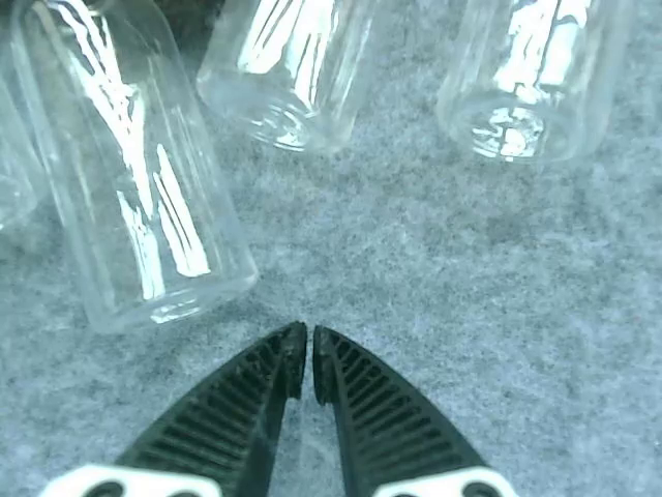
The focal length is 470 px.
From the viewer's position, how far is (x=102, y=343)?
13.8cm

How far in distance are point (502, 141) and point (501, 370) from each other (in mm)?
68

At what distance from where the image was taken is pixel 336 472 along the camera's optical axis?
0.130 meters

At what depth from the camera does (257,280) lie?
0.457 feet

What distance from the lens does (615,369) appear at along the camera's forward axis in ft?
0.430

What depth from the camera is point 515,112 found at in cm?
14.3

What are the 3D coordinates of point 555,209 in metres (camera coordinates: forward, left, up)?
(0.138, -0.063, 0.012)

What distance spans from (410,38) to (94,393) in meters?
0.144

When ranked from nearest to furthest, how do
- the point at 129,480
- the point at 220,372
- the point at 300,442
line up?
1. the point at 129,480
2. the point at 220,372
3. the point at 300,442

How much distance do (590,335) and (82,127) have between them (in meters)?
0.166

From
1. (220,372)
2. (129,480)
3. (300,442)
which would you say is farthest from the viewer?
(300,442)

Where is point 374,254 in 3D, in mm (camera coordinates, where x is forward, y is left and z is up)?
(139, -10, -2)

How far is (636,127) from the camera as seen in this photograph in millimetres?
141

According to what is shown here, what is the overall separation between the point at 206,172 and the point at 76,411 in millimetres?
79

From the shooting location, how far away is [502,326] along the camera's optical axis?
5.29 inches

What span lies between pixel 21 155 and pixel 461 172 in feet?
0.453

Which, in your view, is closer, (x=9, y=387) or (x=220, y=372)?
(x=220, y=372)

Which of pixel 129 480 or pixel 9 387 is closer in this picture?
pixel 129 480

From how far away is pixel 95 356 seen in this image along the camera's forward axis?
0.452 ft

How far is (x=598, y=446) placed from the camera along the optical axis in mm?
129

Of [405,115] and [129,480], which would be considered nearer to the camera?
[129,480]

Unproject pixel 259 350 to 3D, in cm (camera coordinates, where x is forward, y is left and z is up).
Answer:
(11.2, 2.0, -2.4)

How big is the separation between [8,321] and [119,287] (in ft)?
0.114
